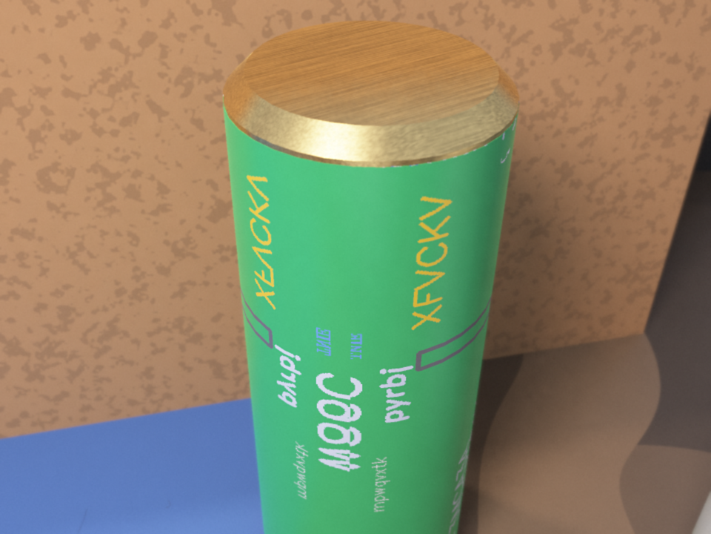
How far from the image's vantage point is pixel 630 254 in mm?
264

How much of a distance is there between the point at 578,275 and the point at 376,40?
13.8 centimetres

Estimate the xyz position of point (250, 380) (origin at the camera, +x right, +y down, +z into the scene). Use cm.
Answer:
(-2.3, 2.5, 18.0)

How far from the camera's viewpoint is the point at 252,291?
15.6cm

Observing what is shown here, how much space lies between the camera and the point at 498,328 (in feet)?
0.886

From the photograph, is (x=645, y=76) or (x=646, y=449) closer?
(x=645, y=76)

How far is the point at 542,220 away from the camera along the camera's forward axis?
246mm

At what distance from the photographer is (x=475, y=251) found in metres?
0.145

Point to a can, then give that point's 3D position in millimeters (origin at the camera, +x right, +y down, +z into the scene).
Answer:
[366,266], at (2, 0, 137)

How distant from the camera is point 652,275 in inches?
10.72

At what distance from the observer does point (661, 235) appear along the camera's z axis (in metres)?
0.262

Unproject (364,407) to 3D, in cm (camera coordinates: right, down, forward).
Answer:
(0.2, 2.7, 15.8)

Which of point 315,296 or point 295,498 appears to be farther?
point 295,498

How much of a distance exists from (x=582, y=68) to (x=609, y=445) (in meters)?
0.113

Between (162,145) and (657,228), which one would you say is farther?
(657,228)

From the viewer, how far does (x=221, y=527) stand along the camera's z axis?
0.223 m

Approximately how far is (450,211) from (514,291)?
5.22 inches

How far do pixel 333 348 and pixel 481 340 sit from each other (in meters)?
0.034
